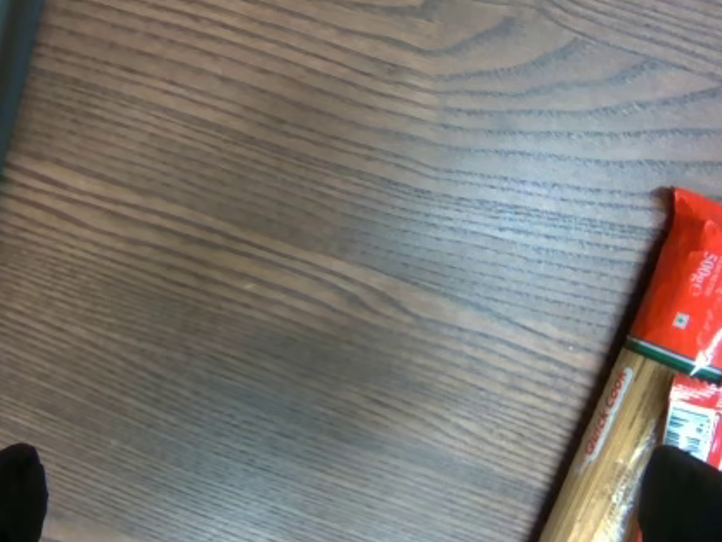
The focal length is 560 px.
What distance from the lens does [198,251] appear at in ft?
0.836

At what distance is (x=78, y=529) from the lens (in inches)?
10.52

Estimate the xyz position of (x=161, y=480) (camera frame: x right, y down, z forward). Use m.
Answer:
(-0.096, 0.101, 0.264)

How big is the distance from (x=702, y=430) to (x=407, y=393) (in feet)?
0.377

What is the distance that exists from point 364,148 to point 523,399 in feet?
0.438

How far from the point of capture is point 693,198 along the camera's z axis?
9.50 inches

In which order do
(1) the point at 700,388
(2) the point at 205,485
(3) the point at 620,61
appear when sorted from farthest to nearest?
1. (2) the point at 205,485
2. (3) the point at 620,61
3. (1) the point at 700,388

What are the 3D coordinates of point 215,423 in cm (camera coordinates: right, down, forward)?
(-6.9, 7.2, 26.1)

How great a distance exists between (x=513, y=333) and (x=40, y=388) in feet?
0.735

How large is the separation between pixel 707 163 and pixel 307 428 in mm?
211

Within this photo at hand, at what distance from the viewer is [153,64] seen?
248mm

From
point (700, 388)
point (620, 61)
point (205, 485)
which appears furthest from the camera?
point (205, 485)

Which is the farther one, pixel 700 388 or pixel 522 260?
pixel 522 260

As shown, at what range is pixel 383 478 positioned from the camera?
0.858 feet

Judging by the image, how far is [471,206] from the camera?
0.250m

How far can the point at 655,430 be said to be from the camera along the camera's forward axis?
0.751 ft

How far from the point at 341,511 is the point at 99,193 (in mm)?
187

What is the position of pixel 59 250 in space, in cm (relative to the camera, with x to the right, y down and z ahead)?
(-14.1, -1.0, 25.6)

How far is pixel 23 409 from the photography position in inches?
10.35

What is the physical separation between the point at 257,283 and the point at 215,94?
0.283 feet

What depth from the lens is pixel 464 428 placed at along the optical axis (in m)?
0.259

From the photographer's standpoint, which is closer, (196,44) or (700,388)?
(700,388)
